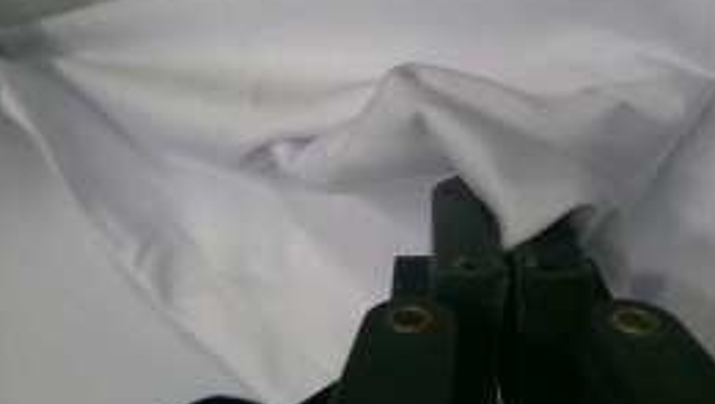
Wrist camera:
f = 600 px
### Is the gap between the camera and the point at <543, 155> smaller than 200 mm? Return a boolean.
true

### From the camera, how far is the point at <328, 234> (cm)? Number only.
15.3

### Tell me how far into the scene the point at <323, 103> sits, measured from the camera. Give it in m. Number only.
0.152

